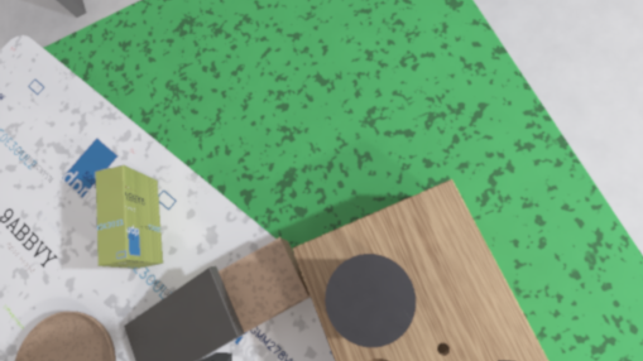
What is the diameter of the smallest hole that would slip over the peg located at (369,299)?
42 mm.
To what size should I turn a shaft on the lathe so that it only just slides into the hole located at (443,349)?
7 mm.
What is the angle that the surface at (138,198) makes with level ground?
90°.
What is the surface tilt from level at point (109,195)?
0°.
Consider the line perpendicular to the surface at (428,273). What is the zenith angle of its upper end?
0°.
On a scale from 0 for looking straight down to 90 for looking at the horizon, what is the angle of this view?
18°.
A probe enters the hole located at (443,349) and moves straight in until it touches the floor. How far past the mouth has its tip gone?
8 mm.
